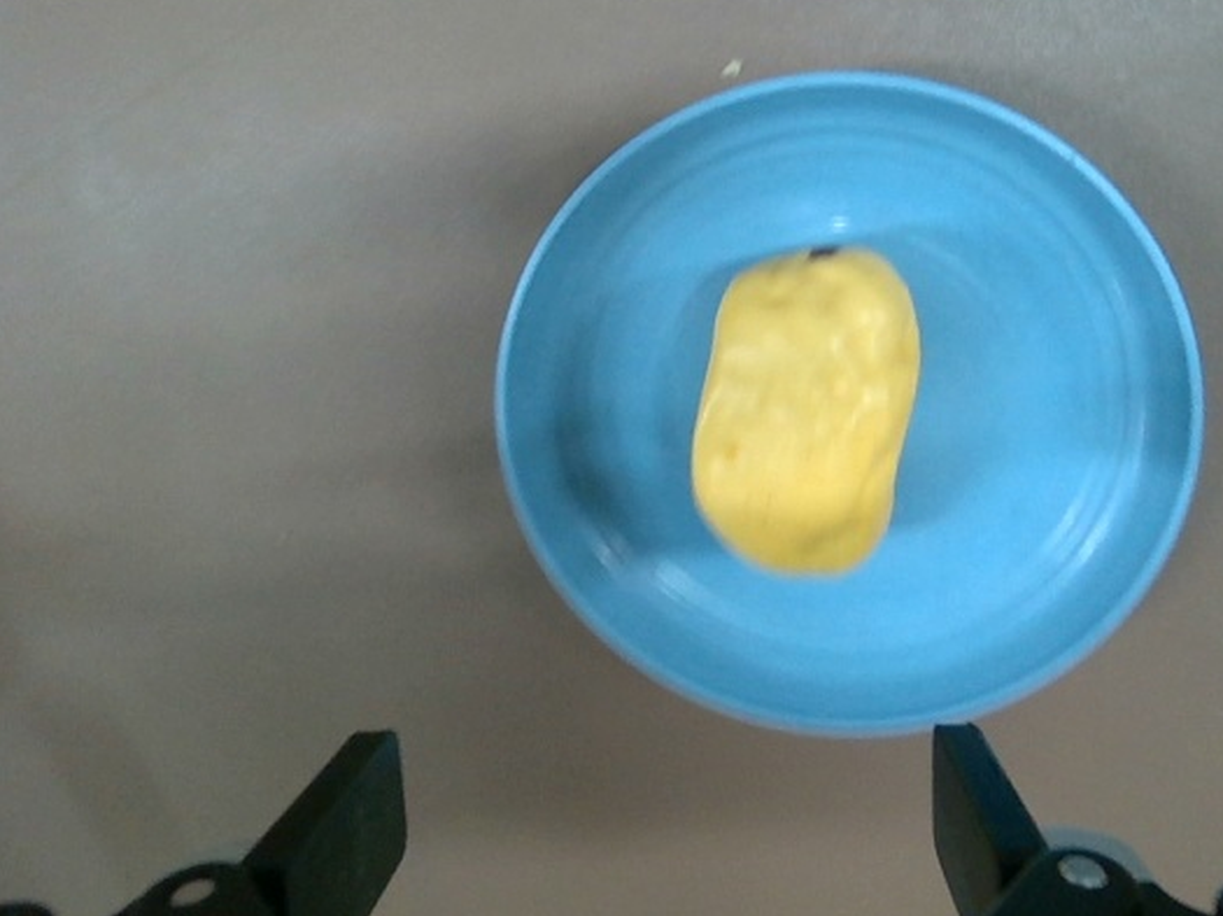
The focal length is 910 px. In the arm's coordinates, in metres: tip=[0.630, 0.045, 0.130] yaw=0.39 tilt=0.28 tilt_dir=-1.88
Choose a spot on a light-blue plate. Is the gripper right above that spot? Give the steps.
Light-blue plate: at (1056, 434)
Going straight down, the gripper lands at: (740, 540)
Gap right in the picture ~ 0.086 m
Gap up in the picture ~ 0.020 m
Picture right, in the arm's axes = (cos(yaw), sin(yaw)) = (cos(0.39), sin(0.39)) = (0.925, 0.380)
Picture up, in the arm's axes = (-sin(yaw), cos(yaw)) = (-0.380, 0.925)
Move = gap right * picture right + gap up * picture up = 0.086 * (0.925, 0.380) + 0.020 * (-0.380, 0.925) = (0.072, 0.051) m
Target = tip + move = (0.630, 0.045) + (0.072, 0.051) = (0.702, 0.096) m
Distance to move = sqrt(0.072**2 + 0.051**2) = 0.088 m
Lined up (within 0.02 m)? 0.088 >= 0.02, so no
